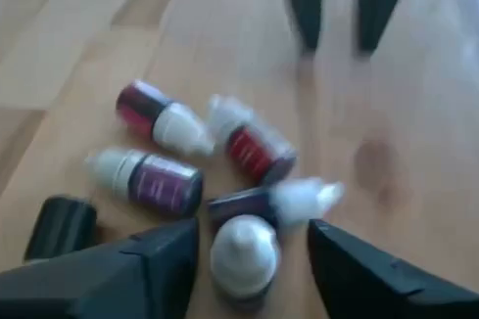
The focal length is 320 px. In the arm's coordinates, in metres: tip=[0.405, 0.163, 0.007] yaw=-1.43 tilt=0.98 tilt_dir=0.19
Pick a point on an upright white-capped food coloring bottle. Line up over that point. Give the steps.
Upright white-capped food coloring bottle: at (244, 256)
Going straight down, the gripper lands at: (257, 231)
Gap right in the picture: about -0.005 m
Gap up in the picture: about -0.019 m
Picture right, in the arm's axes = (cos(yaw), sin(yaw)) = (cos(-1.43), sin(-1.43)) = (0.140, -0.990)
Picture up, in the arm's axes = (-sin(yaw), cos(yaw)) = (0.990, 0.140)
Move = gap right * picture right + gap up * picture up = -0.005 * (0.140, -0.990) + (-0.019) * (0.990, 0.140) = (-0.020, 0.002) m
Target = tip + move = (0.405, 0.163) + (-0.020, 0.002) = (0.385, 0.165) m
Length of the move = sqrt((-0.020)^2 + 0.002^2) = 0.02010 m
Lined up before moving (within 0.02 m)? 0.02010 >= 0.02, so no
